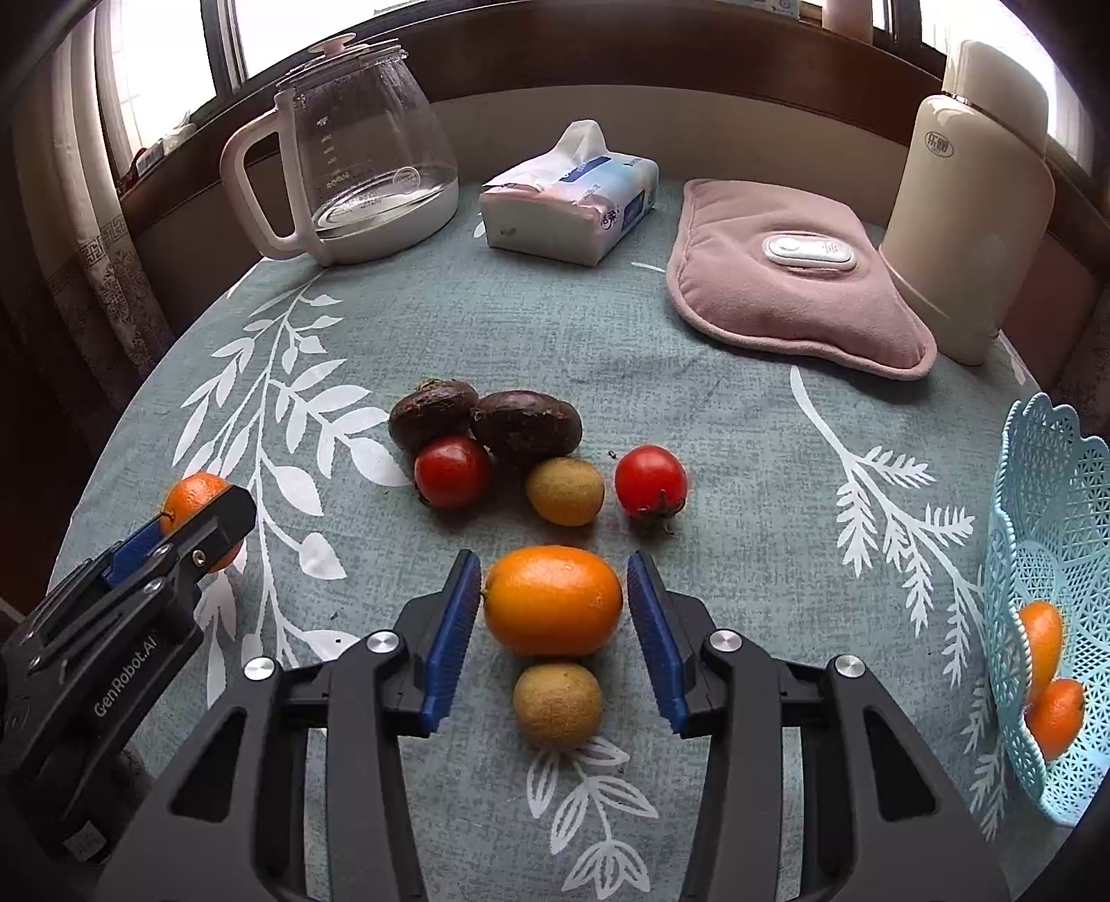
(1) Suppose a depth sensor's output is colored so far things are bright and near things are dark. Which of the yellow-green fruit seen at (x=564, y=490) or the tissue pack seen at (x=572, y=202) shows up brighter?
Solution: the tissue pack
(2) With y pointing up, when moving the mouse from the tissue pack seen at (x=572, y=202) to the yellow-green fruit seen at (x=564, y=490), is the vertical offset negative or positive?
Solution: negative
(3) Assuming the tissue pack seen at (x=572, y=202) and the yellow-green fruit seen at (x=564, y=490) were identical in real size, which would cover fewer pixels, the yellow-green fruit seen at (x=564, y=490) or the tissue pack seen at (x=572, y=202)?
Solution: the tissue pack
